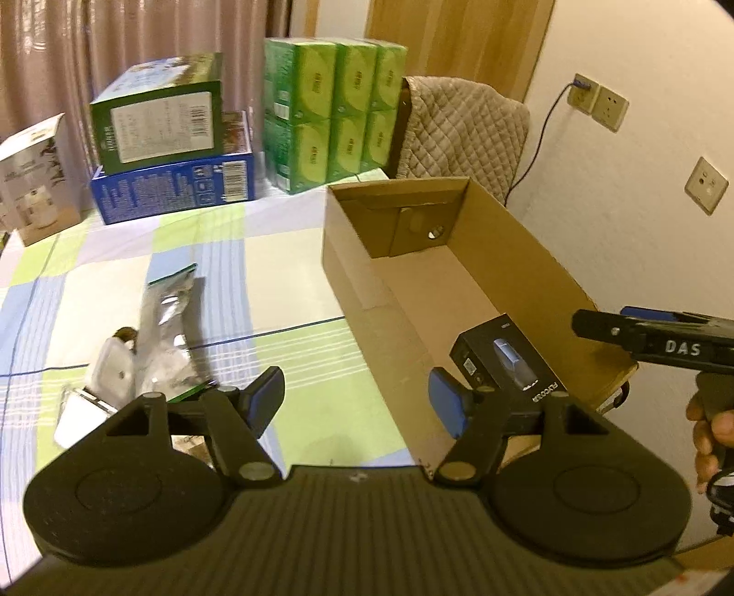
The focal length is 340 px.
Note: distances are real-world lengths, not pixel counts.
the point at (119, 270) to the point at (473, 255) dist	52.0 centimeters
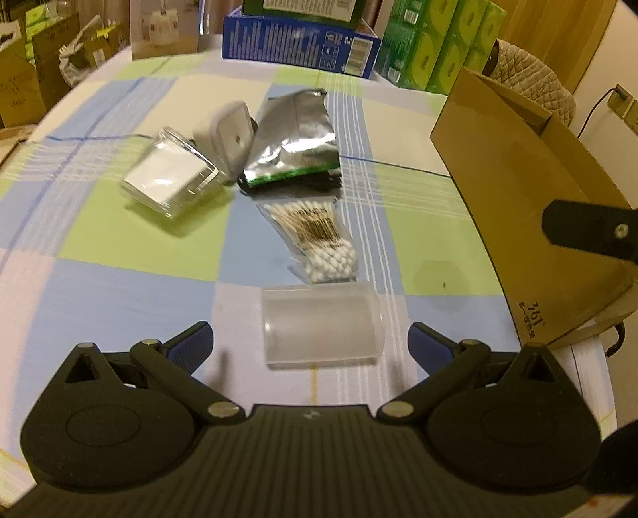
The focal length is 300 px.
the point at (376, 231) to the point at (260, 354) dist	15.2 centimeters
